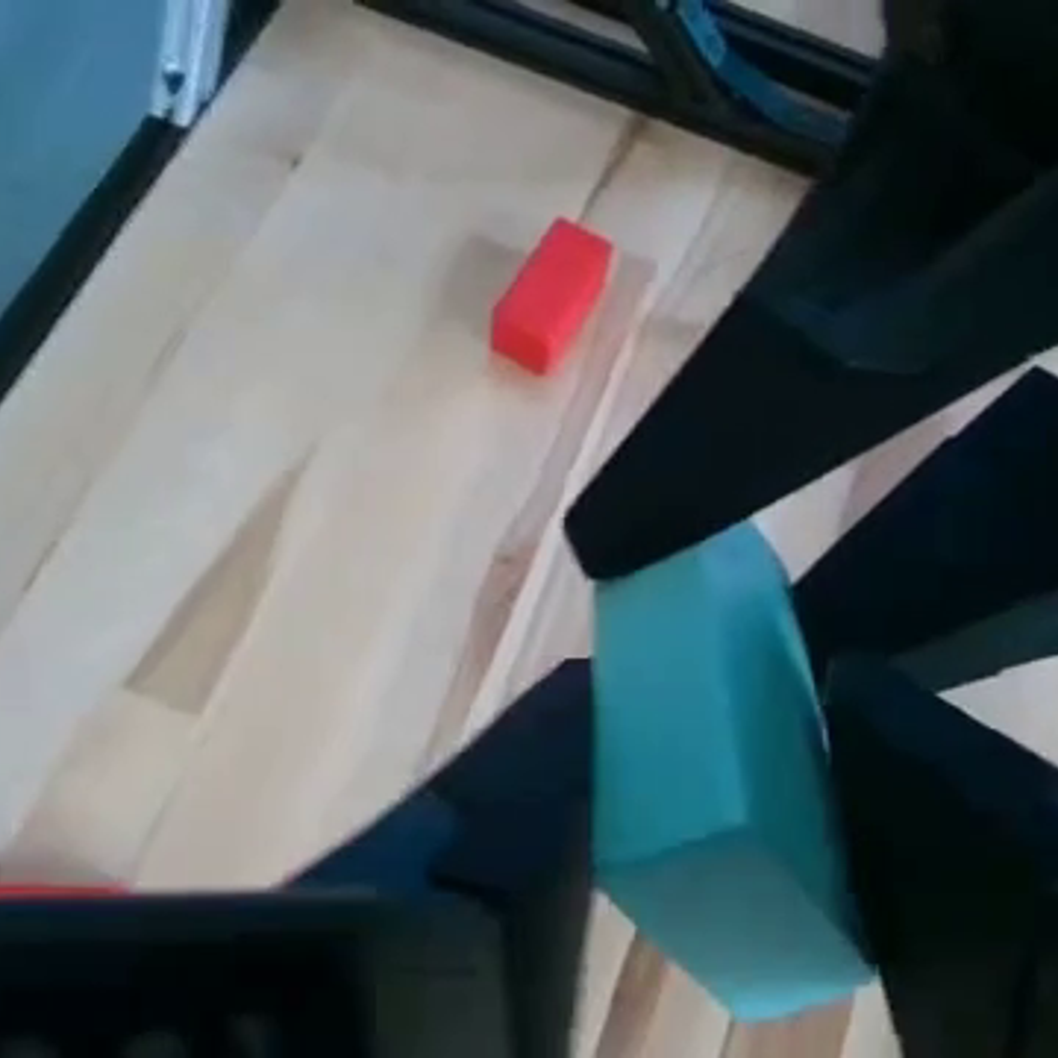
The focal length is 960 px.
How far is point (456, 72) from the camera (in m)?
0.49
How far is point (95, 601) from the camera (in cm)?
37.1
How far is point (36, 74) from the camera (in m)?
0.45
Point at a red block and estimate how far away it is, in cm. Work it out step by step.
Location: (542, 310)
Endpoints: (512, 358), (595, 233)
Size in pixels = sqrt((595 - 512)**2 + (358 - 233)**2) = 150 px
Physical size ~ 6.7 cm
Distance from the camera = focal length * physical size / size in pixels = 960 * 6.7 / 150 = 42.9 cm
